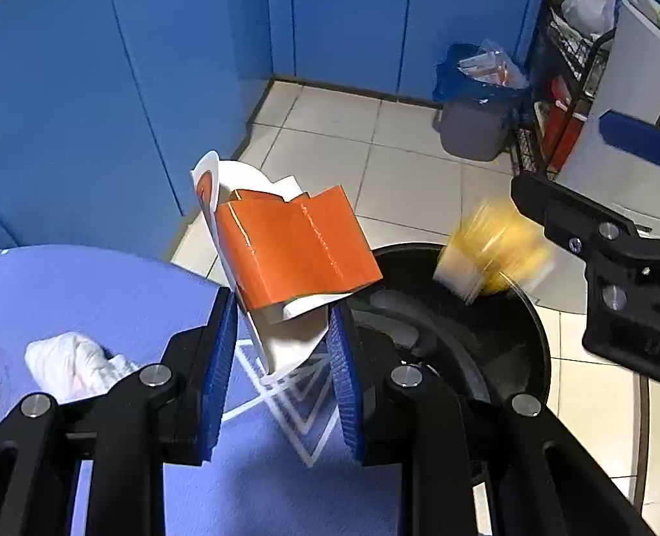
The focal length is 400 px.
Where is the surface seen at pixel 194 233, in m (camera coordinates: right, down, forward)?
(-0.353, -0.085, 0.996)

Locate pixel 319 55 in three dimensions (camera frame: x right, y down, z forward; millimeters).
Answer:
(-24, -722, 1231)

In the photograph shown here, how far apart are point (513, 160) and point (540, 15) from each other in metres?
0.48

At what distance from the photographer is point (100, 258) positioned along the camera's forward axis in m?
0.26

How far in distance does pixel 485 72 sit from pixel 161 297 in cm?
106.0

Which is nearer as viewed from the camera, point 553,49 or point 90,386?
point 90,386

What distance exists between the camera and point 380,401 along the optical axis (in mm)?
77

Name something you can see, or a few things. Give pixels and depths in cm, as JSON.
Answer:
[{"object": "white crumpled tissue", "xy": [69, 357], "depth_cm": 18.6}, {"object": "round purple table", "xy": [55, 284], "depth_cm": 24.0}, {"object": "black trash bin", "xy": [526, 311], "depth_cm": 32.6}]

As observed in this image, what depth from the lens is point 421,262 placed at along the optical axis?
1.204ft

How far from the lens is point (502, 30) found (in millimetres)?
982

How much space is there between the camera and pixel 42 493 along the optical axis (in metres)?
0.04

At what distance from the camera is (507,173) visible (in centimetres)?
116.1

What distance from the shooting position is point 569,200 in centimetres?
11.7

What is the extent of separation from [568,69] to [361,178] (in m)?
0.65

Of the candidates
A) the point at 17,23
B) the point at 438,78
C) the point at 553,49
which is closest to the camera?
the point at 17,23

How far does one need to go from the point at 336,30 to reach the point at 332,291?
4.199 ft

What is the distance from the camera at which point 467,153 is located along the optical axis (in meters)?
1.17

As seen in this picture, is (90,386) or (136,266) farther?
(136,266)
